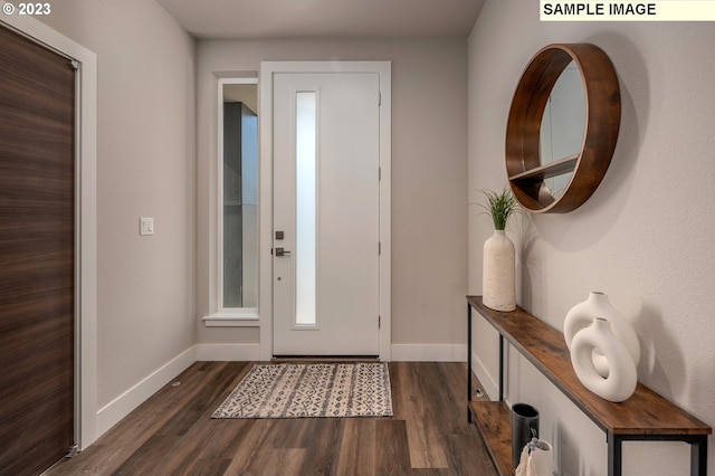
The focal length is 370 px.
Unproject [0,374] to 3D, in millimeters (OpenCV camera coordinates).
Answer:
(-1433, 549, 1470)

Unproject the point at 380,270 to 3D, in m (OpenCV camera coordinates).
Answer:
(0.19, 0.27, 3.05)

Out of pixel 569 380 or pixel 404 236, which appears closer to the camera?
pixel 569 380

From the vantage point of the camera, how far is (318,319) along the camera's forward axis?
3059mm

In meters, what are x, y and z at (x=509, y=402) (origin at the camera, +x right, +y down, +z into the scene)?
(0.86, 0.93, 2.07)

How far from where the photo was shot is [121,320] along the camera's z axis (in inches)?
84.9

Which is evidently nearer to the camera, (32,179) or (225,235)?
(32,179)

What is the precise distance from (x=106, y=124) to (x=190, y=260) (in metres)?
1.28

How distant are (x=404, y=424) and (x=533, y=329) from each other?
1.00 metres

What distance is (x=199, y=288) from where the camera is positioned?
10.2ft

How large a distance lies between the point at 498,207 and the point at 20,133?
85.5 inches

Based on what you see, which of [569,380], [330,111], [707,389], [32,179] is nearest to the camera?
[707,389]

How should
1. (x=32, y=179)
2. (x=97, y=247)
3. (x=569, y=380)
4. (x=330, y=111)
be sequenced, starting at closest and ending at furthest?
(x=569, y=380) → (x=32, y=179) → (x=97, y=247) → (x=330, y=111)

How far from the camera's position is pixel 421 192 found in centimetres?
304

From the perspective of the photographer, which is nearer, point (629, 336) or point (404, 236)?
point (629, 336)

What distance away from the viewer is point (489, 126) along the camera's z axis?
2.44 metres

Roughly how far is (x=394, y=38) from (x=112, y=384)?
3143 millimetres

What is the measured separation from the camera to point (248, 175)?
3.19 m

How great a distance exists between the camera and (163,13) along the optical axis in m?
2.61

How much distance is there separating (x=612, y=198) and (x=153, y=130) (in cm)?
263

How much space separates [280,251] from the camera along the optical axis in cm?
305

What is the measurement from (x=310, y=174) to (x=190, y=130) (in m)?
1.04

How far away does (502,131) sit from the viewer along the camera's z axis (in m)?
2.19
